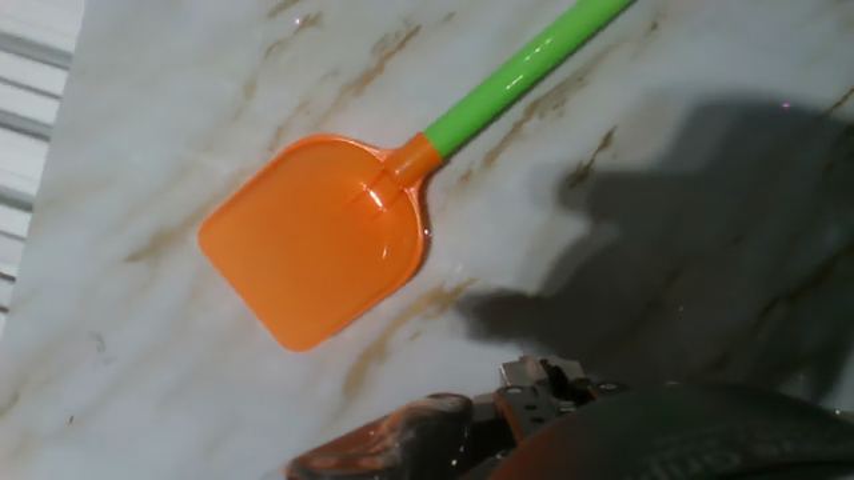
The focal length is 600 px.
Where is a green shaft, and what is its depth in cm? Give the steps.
Position in the image: (490, 102)
Opposite edges: (516, 53), (538, 79)
Apparent size = sqrt((538 - 516)**2 + (79 - 53)**2) = 34 px
Actual size ~ 1.9 cm
Distance = focal length * actual size / apparent size = 600 * 1.9 / 34 = 33.5 cm
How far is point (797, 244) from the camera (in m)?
0.368
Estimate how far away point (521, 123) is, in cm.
36.5
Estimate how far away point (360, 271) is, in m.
0.349
